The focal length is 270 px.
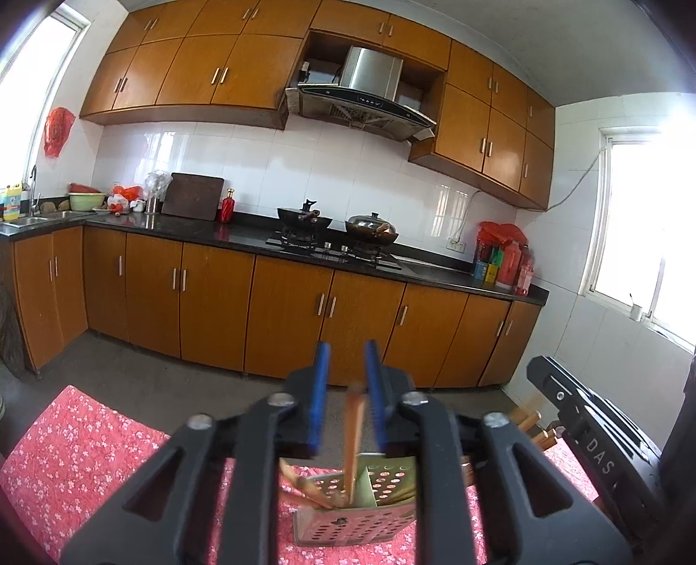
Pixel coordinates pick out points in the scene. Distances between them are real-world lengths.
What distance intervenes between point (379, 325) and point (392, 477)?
1164 millimetres

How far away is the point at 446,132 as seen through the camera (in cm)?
134.7

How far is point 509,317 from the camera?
153.1cm

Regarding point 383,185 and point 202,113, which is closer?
point 202,113

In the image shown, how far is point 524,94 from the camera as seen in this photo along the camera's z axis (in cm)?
132.2

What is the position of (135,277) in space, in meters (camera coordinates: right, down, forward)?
(-1.116, -0.031, 1.089)

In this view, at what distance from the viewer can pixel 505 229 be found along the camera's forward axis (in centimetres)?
180.5

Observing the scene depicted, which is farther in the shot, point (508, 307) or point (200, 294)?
point (508, 307)

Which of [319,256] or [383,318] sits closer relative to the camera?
[319,256]

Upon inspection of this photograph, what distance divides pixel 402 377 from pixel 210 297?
130.3 cm

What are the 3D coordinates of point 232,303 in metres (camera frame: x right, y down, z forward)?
(-0.561, 0.094, 1.223)

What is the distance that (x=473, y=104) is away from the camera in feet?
4.302

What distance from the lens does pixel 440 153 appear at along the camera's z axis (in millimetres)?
1381

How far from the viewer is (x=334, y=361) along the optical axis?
4.631 feet

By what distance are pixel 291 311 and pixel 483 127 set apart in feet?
5.419

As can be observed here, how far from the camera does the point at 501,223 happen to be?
1.972 metres

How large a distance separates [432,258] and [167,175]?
199.7cm
